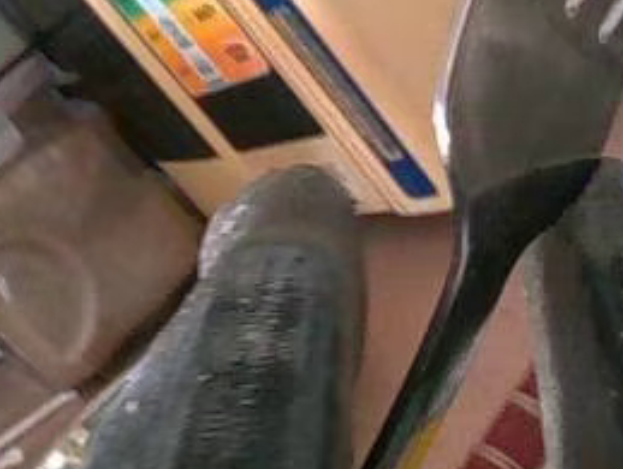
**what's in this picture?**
a blurry close-up of a dark gripper finger and a metal utensil with tines, next to a tan box with a colorful label and some greyish-brown stuff on the left.

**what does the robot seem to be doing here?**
maybe handling a utensil, though it's hard to be sure

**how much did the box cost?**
can't tell from a photo

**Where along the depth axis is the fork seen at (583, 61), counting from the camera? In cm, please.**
Approximately 9.3 cm.

